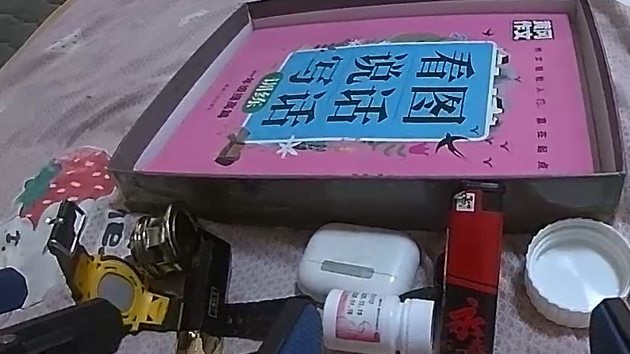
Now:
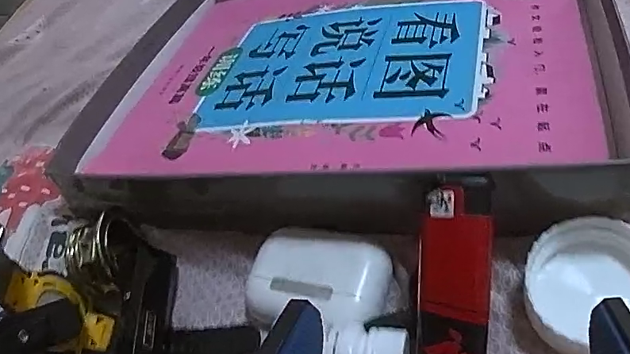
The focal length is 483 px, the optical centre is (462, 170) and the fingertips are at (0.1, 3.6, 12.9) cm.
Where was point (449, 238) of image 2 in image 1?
[470, 228]
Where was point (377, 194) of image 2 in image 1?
[410, 197]
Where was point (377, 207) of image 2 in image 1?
[410, 207]
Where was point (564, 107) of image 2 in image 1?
[559, 134]
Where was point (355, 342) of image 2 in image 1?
[393, 308]
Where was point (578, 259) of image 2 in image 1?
[567, 251]
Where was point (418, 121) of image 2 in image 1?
[440, 142]
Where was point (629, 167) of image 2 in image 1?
[607, 179]
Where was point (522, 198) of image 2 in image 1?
[524, 204]
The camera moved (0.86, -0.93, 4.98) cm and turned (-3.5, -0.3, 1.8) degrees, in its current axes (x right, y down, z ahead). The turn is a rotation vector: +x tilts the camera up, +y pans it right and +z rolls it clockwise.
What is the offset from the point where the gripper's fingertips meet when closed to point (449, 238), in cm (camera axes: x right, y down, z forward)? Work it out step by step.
Match in image 1: (470, 228)
Lens distortion: small
Corrected for the turn = (470, 228) rotated by (3.5, 0.3, -1.8) degrees = (474, 198)
Disparity in y = 198 − 238 = -40 px
Pixels from centre = 198 − 170 = 28 px
Depth = (focal length × move down − pixels from centre × move ahead) / disparity = (483 × (-0.93) − 28 × 4.98) / (-40) = (-449.19 − 139.44) / (-40) = -588.63 / (-40) = 14.7 cm
Right of the camera = (x − centre x) × depth / focal length = (449 − 462) × 14.7 / 483 = -0.4 cm
Down from the camera = (y − centre y) × depth / focal length = (238 − 170) × 14.7 / 483 = 2.1 cm
Offset = (right, down, depth) − fingertips = (-0.4, 2.1, 14.7) − (0.1, 3.6, 12.9) = (-0.5, -1.5, 1.8) cm
If I closed now, would that point be between the fingertips? no
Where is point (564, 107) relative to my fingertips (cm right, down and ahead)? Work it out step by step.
Match in image 1: (559, 134)
Lens distortion: small
Corrected for the turn = (559, 134) rotated by (3.5, 0.3, -1.8) degrees = (561, 101)
Disparity in y = 101 − 107 = -6 px, too small to triangulate
Depth ≈ 21.3 cm
Right of the camera = (x − centre x) × depth / focal length = (564 − 462) × 21.3 / 483 = 4.5 cm
Down from the camera = (y − centre y) × depth / focal length = (107 − 170) × 21.3 / 483 = -2.8 cm
Offset = (right, down, depth) − fingertips = (4.5, -2.8, 21.3) − (0.1, 3.6, 12.9) = (4.4, -6.4, 8.4) cm
If I closed now, would that point be between the fingertips? no
